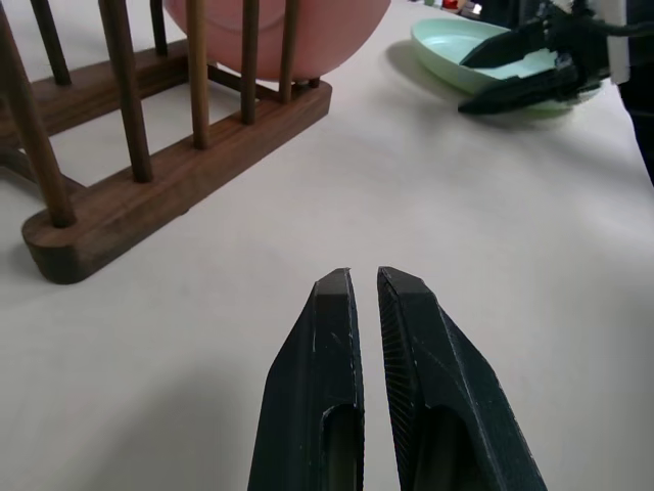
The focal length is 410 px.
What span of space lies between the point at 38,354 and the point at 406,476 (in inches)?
4.91

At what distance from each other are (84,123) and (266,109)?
10.7 cm

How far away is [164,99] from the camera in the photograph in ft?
0.891

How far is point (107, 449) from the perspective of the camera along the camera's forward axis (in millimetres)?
114

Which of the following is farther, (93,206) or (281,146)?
(281,146)

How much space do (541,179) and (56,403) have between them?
0.293 m

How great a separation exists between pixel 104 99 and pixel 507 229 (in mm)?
251

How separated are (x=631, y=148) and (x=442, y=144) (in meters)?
0.186

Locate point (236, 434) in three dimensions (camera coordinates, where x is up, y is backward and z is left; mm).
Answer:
(-58, -123, 28)

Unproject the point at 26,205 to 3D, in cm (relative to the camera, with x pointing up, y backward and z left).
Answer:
(1.9, -17.7, 13.4)

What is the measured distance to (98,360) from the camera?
0.435ft

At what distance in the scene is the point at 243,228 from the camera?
0.629 feet

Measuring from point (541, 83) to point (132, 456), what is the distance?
13.42 inches

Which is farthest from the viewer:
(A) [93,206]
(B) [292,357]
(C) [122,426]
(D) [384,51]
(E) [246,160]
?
(D) [384,51]

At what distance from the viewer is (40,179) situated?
0.445ft

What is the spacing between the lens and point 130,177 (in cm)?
17.7

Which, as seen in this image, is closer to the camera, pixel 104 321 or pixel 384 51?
pixel 104 321

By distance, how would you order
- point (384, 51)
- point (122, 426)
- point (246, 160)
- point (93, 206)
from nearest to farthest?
1. point (122, 426)
2. point (93, 206)
3. point (246, 160)
4. point (384, 51)

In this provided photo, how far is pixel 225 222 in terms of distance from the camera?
0.193 meters

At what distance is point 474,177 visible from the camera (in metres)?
0.262

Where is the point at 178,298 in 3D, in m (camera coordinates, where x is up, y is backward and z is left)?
(-0.020, -0.156, 0.058)

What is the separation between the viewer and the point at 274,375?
0.067 metres

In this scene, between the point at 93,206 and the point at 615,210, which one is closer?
the point at 93,206
